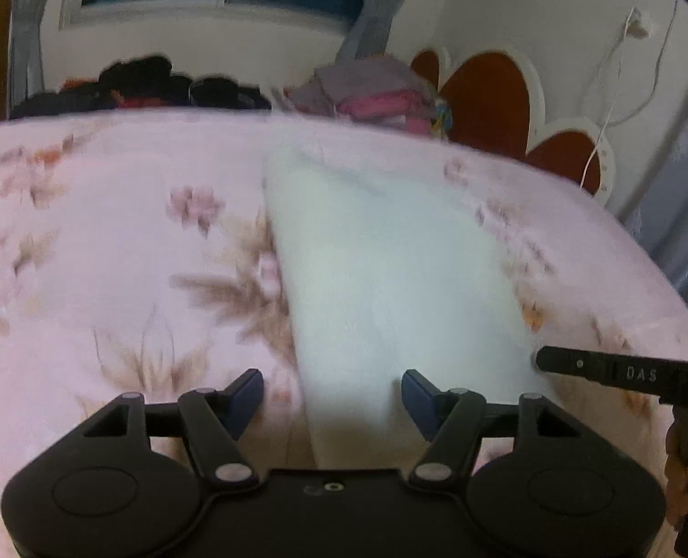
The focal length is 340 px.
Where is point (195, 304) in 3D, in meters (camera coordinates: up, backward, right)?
(-0.014, -0.187, -0.088)

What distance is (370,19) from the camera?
1.440m

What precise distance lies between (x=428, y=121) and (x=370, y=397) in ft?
4.684

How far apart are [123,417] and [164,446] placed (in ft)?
0.201

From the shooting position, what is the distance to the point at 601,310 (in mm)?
355

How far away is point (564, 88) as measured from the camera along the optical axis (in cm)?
96.8

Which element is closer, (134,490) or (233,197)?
(134,490)

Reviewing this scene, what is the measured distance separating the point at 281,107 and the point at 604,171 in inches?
51.37

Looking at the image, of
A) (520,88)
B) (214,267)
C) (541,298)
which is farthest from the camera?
(520,88)

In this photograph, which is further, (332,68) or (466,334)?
(332,68)

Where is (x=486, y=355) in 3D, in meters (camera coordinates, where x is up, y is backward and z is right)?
(-0.050, -0.208, 0.096)

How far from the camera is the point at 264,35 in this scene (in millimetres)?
1409

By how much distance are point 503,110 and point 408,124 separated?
429 mm

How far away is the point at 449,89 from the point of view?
1448 millimetres

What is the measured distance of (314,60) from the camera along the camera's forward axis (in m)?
1.597

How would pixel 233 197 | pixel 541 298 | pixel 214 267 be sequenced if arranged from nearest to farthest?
pixel 214 267 → pixel 233 197 → pixel 541 298

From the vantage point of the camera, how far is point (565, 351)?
7.61 inches

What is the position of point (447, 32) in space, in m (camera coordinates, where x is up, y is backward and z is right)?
(1.422, -1.492, 0.606)

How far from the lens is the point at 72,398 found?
119 millimetres

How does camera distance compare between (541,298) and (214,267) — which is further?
(541,298)

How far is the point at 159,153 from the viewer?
0.967 feet

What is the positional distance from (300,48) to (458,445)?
1.971 m

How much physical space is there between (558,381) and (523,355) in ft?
0.165
